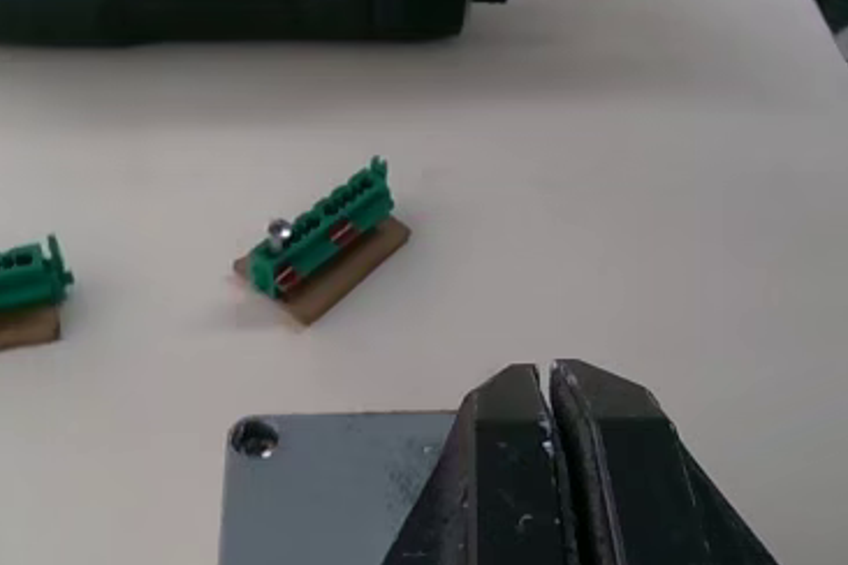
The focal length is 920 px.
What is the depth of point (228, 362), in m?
0.229
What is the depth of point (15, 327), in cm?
22.6
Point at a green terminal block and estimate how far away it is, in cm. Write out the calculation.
Pixel: (297, 246)
Edges: (250, 281), (385, 180)
Apparent size = sqrt((385 - 250)^2 + (281 - 180)^2) = 169 px
True size: about 4.6 cm
Depth = focal length * true size / apparent size = 920 * 4.6 / 169 = 25.0 cm
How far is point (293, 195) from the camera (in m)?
0.268
